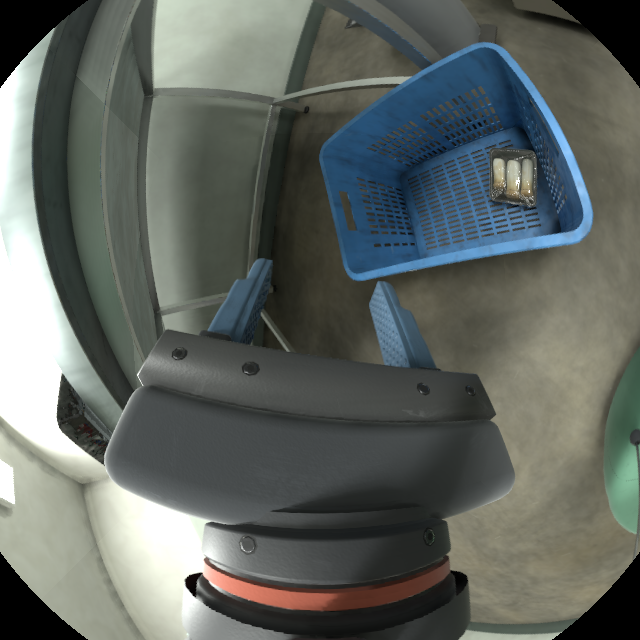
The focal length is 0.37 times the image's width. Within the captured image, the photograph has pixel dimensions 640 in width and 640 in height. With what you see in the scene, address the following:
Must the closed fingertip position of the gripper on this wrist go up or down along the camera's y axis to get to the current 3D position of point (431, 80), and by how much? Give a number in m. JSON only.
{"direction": "up", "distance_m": 0.394}

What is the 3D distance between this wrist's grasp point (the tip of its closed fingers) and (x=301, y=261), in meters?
1.074

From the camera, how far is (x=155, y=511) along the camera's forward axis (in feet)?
5.297

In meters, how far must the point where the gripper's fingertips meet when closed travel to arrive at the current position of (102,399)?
0.285

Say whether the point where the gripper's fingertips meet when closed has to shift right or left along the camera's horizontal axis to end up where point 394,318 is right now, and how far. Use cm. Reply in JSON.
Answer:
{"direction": "right", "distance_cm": 3.6}

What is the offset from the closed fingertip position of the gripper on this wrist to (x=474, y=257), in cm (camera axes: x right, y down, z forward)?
(21.9, -6.6, 13.3)

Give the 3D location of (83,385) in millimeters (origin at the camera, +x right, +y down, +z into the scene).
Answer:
(-257, 71, 160)

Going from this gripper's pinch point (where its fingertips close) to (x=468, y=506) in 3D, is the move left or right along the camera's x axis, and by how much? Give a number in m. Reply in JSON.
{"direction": "right", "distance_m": 0.035}

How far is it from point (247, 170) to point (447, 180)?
3.179 ft

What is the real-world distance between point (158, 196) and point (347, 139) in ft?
3.063

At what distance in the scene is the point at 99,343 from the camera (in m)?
0.196

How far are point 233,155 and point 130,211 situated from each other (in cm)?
64.0

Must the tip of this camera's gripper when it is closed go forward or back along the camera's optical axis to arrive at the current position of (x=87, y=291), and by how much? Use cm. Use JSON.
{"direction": "forward", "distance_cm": 2.8}

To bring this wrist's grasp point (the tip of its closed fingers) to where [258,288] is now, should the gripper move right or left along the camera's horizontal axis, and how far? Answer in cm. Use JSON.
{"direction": "left", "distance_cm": 3.2}

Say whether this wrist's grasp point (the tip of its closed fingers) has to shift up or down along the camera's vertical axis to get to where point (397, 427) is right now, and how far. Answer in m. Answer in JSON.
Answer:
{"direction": "down", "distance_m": 0.051}

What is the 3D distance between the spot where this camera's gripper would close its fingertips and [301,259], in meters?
1.072

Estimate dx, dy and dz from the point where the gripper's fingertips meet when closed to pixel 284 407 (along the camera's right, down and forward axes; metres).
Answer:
(-0.011, 0.044, -0.098)

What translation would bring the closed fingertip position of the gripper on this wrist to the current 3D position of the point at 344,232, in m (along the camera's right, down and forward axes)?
(0.052, -0.170, 0.349)

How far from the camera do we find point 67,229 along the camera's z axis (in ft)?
0.401

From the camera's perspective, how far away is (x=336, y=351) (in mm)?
1116
